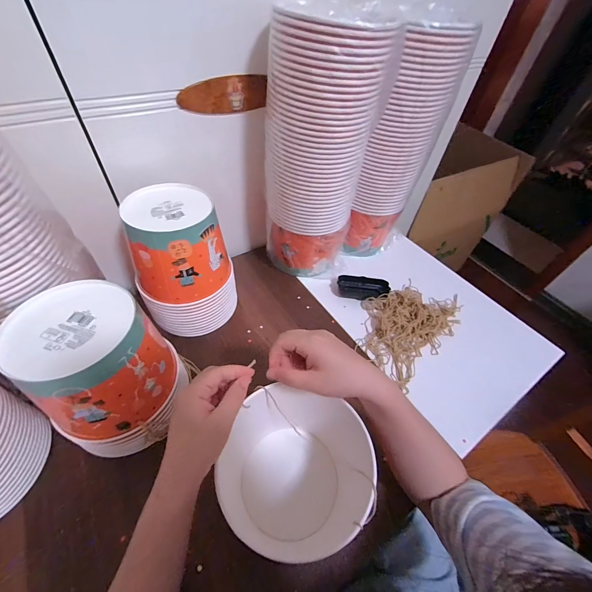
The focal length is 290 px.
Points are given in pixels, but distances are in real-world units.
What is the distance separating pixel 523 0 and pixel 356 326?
5.980 feet

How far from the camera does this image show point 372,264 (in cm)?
70.9

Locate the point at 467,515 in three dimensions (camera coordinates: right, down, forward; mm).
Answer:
(178, 228, 302)

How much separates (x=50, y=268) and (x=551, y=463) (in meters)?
1.122

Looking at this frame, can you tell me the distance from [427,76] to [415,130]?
76 mm

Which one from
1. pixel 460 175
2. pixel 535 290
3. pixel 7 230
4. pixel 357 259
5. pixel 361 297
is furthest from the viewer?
pixel 535 290

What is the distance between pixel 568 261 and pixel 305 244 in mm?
1915

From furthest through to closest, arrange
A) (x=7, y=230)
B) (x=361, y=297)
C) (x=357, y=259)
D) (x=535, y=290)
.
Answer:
1. (x=535, y=290)
2. (x=357, y=259)
3. (x=361, y=297)
4. (x=7, y=230)

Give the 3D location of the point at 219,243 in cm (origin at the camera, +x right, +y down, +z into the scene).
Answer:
(-12.4, -8.6, 47.3)

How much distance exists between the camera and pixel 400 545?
0.466 meters

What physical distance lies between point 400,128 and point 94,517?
0.716 m

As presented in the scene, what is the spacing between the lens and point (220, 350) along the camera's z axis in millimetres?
530

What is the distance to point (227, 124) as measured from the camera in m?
0.600

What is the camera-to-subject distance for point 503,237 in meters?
2.034

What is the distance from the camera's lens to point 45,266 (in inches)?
13.26

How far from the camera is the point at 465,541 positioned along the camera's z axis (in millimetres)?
292

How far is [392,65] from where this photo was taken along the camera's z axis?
0.395m

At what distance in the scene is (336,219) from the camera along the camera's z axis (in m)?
0.533

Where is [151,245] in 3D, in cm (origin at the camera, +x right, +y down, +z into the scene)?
(-19.9, -7.0, 40.0)

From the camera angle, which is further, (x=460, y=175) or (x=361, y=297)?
(x=460, y=175)

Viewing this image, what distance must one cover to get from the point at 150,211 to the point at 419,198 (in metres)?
0.893

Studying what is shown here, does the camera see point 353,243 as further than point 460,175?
No
